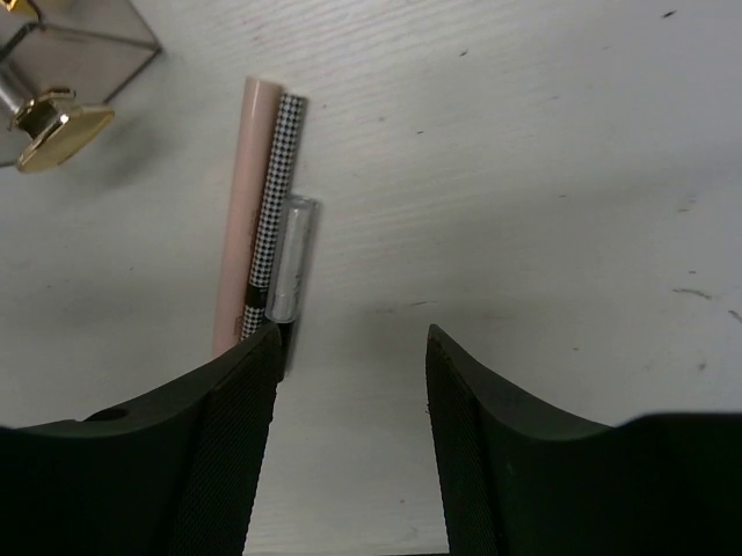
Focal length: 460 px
1. Should a stitched panorama frame go on the left or right edge to reveal more space on the gold knob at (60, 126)'s side of the gripper?
left
2. Suppose the left side of the image were blacked out. Would the gold knob be hidden?
yes
